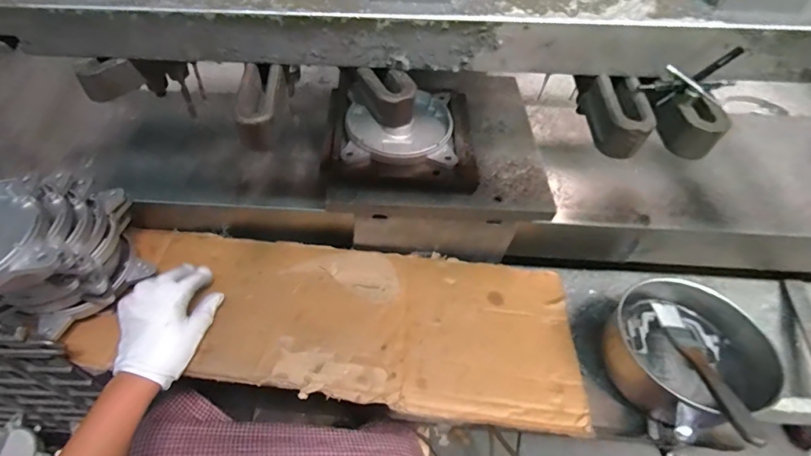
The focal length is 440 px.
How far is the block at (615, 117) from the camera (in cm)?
31.3
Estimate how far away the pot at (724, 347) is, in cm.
45.7
